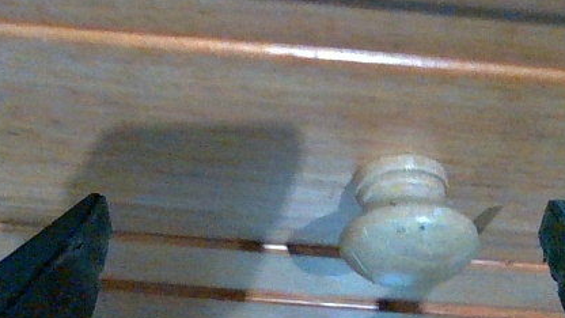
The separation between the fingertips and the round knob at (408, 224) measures 18 mm.
